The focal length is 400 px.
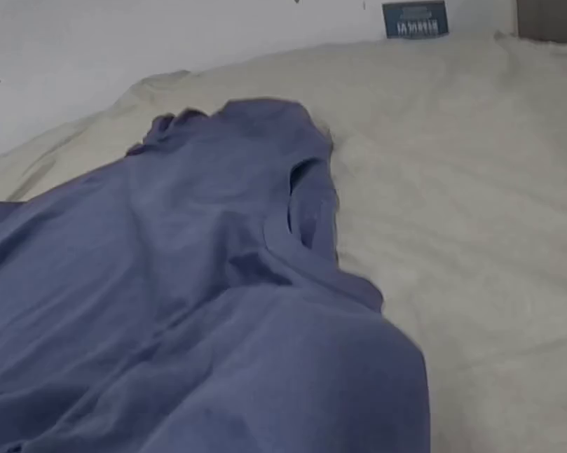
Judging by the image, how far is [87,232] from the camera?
1.136 ft

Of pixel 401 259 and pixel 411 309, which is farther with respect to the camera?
pixel 401 259

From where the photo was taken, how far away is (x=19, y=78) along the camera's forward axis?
1.082m

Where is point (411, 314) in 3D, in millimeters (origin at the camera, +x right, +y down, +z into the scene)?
(67, 44, 198)

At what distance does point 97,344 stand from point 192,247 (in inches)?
3.47

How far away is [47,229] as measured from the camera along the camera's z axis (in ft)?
1.255

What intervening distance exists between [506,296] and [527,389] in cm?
6.0

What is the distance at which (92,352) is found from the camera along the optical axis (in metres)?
0.209

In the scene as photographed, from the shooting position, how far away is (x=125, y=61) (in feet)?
3.530

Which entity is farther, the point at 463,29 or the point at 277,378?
the point at 463,29

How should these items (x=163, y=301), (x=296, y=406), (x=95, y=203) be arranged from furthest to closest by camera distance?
(x=95, y=203) > (x=163, y=301) > (x=296, y=406)

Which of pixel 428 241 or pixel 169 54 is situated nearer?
pixel 428 241

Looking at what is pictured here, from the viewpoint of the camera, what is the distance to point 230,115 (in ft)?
1.610

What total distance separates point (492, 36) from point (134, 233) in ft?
2.996

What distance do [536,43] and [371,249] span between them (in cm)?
77.9

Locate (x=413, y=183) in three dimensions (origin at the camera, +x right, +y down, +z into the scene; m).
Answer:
(0.099, -0.036, 0.301)

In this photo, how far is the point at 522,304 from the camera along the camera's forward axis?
0.617ft

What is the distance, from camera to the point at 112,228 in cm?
33.4

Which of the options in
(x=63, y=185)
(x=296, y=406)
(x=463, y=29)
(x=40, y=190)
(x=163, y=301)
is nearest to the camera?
(x=296, y=406)

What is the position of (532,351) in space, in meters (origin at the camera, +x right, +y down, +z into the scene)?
(0.122, 0.054, 0.163)

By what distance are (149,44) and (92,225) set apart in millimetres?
901

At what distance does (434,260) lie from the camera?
0.228 meters

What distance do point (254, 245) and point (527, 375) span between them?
0.566 feet
